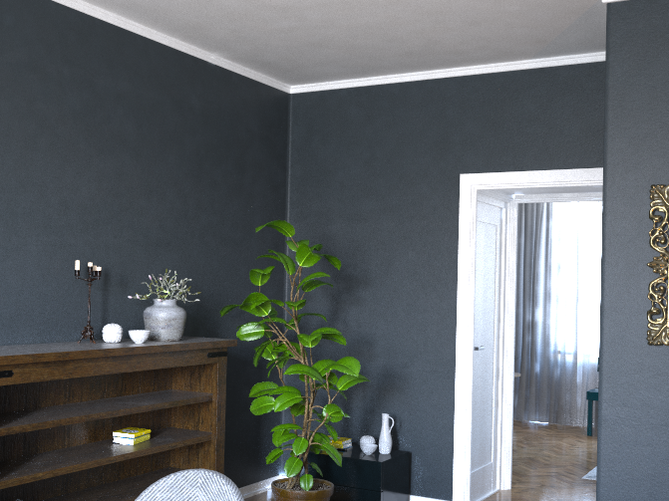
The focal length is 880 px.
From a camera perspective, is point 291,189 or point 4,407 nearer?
point 4,407

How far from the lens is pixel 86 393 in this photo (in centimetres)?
469

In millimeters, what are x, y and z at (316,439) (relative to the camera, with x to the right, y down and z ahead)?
(-111, 1166, 5414)

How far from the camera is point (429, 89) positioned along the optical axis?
6172 mm

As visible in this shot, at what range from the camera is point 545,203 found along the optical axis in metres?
10.4

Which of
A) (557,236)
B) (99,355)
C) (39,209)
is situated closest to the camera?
(99,355)

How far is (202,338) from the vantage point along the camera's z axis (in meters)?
5.27

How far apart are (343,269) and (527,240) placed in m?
4.57

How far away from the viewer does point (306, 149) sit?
6602mm

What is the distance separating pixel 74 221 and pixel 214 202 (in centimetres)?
131

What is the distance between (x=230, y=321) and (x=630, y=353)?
2.68 meters

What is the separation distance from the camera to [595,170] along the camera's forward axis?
220 inches

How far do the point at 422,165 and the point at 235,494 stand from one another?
353 cm

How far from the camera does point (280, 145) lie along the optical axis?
6571mm

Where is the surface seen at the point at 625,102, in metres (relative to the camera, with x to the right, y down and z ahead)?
(1.43, -0.73, 4.46)

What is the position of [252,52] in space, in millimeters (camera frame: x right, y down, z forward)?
(-529, -1279, 5722)

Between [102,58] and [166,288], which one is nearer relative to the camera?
[102,58]

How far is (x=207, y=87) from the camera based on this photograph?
5758mm

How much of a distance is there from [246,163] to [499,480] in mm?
3019

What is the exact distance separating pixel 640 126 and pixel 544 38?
1156mm

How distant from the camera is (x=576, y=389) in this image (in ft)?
33.0

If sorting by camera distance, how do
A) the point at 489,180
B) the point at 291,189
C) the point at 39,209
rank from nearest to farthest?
the point at 39,209 → the point at 489,180 → the point at 291,189

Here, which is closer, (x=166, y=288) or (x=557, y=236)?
(x=166, y=288)
